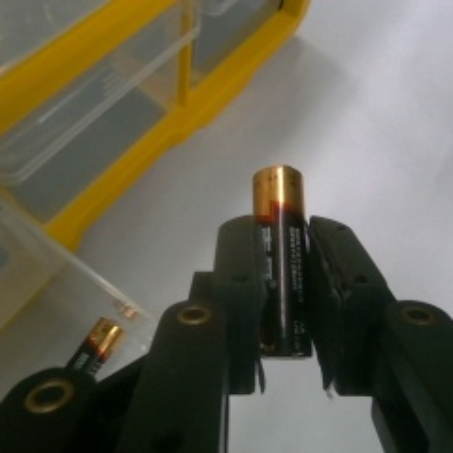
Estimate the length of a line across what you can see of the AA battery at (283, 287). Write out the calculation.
Real span ≈ 4.2 cm
Edges: (276, 166), (287, 355)
Span in the image = sqrt((287 - 276)^2 + (355 - 166)^2) = 189 px
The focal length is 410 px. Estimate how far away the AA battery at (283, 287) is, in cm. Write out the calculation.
Depth = focal length * real span / span in the image = 410 * 4.2 / 189 = 9.1 cm
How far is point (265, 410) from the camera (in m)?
0.221
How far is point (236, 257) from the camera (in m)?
0.084
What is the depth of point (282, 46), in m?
0.325
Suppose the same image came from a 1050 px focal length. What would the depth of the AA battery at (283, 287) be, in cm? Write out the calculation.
Depth = focal length * real span / span in the image = 1050 * 4.2 / 189 = 23.3 cm
